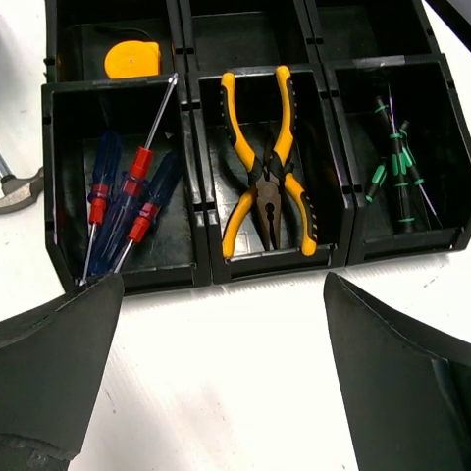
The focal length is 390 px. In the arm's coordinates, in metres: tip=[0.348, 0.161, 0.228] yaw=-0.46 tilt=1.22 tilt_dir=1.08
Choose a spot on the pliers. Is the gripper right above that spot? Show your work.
Pliers: pixel (268, 176)
Spot straight below the gripper: (211, 334)
Offset right in the picture: about 0.046 m
Offset up in the picture: about 0.135 m
Picture right, in the arm's axes = (cos(yaw), sin(yaw)) = (cos(-0.46), sin(-0.46)) = (0.896, -0.444)
Picture up, in the arm's axes = (-sin(yaw), cos(yaw)) = (0.444, 0.896)
Move = offset right * picture right + offset up * picture up = 0.046 * (0.896, -0.444) + 0.135 * (0.444, 0.896) = (0.101, 0.101) m
Target = tip + move = (0.348, 0.161) + (0.101, 0.101) = (0.449, 0.262) m
Distance to move = sqrt(0.101^2 + 0.101^2) = 0.143 m
Lined up (within 0.02 m)? 0.143 >= 0.02, so no
